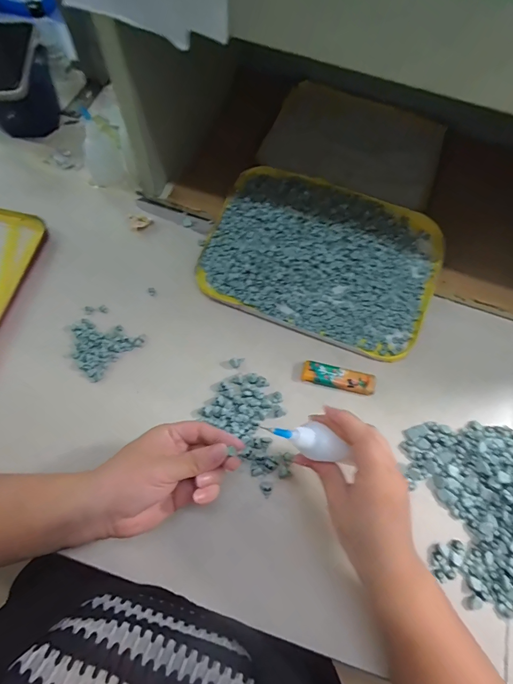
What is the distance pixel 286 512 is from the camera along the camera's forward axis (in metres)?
0.344

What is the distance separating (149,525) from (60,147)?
0.583 metres

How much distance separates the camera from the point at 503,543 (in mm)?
337

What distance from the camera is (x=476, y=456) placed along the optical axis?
1.211 ft

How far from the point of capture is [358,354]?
0.411 metres

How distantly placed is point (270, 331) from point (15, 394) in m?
0.281

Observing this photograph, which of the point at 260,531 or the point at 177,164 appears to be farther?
the point at 177,164

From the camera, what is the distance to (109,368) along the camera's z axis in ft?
1.284

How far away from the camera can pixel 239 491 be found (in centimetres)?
35.1

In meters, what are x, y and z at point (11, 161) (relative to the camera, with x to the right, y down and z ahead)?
(-0.406, -0.299, 0.591)

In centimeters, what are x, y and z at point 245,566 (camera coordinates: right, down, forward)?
(-1.0, 20.7, 32.8)

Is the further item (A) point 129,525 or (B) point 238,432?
(B) point 238,432

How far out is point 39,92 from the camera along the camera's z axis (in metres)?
0.526

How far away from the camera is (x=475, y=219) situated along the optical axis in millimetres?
474

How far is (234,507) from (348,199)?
39.1 centimetres

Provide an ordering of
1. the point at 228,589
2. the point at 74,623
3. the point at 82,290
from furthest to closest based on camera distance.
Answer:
the point at 82,290
the point at 228,589
the point at 74,623

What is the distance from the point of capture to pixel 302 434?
0.874 feet

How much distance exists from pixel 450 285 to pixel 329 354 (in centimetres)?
19.2

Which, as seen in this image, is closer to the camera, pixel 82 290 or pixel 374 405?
pixel 374 405

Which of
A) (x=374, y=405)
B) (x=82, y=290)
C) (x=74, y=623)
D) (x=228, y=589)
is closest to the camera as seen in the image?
(x=74, y=623)

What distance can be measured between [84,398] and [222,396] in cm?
14.9

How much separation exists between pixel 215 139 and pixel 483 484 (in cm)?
53.1

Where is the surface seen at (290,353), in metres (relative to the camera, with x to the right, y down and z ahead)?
(0.040, 0.013, 0.410)
